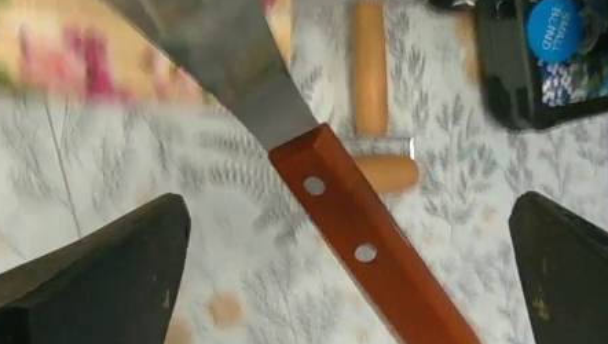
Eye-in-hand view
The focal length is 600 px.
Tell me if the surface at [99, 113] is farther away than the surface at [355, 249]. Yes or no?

Yes.

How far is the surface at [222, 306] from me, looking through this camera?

Somewhere near 14.5 inches.

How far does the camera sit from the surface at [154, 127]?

The depth is 13.6 inches.

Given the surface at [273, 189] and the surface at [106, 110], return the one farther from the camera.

The surface at [273, 189] is the more distant one.

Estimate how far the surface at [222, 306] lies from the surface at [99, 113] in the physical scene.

I'd say 5.3 inches.

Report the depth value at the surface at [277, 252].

15.2 inches, roughly.

